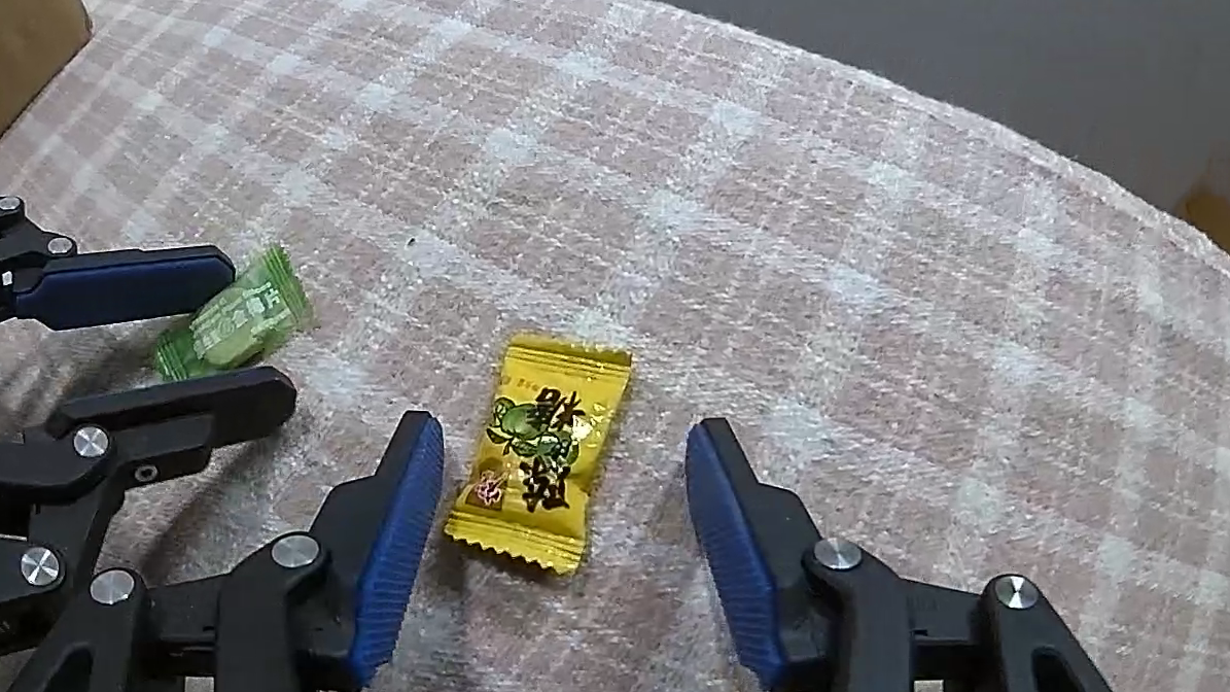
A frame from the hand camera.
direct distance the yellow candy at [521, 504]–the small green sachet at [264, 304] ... 8.3 cm
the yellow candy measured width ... 2.3 cm
